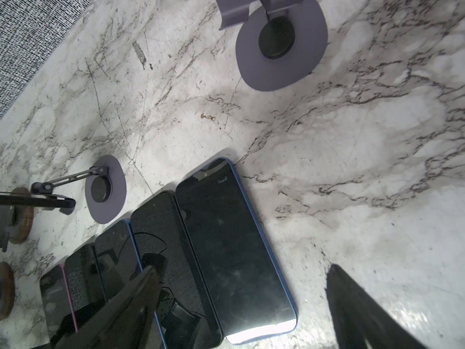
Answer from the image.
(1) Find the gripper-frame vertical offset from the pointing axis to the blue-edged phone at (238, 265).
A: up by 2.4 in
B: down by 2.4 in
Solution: B
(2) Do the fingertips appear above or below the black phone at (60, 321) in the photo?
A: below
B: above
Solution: B
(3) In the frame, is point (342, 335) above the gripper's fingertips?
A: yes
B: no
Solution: B
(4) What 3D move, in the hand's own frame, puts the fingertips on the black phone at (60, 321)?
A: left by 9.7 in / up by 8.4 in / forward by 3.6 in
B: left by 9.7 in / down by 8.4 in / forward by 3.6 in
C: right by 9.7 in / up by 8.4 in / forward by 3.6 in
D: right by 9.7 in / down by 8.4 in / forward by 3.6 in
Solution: B
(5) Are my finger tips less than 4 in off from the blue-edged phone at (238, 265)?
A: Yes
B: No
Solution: A
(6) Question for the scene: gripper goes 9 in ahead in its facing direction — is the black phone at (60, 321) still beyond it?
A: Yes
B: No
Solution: B
